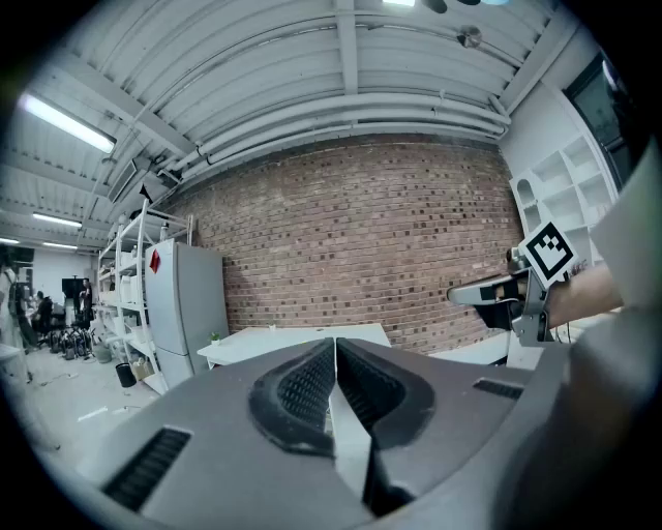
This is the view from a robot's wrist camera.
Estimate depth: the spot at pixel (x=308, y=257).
roughly 1.30m
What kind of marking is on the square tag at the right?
A black and white blocky marker pattern
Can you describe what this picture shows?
A fisheye view from a gripper shows a room with a brick wall, a fridge, white shelves and tables, and a person's arm with another gripper on the right.
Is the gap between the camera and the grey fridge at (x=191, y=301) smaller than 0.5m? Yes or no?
no
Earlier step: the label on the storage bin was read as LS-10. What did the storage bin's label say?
LS-10
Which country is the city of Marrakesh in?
Morocco
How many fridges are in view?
One
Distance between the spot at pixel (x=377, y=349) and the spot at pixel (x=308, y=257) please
roughly 1.24m
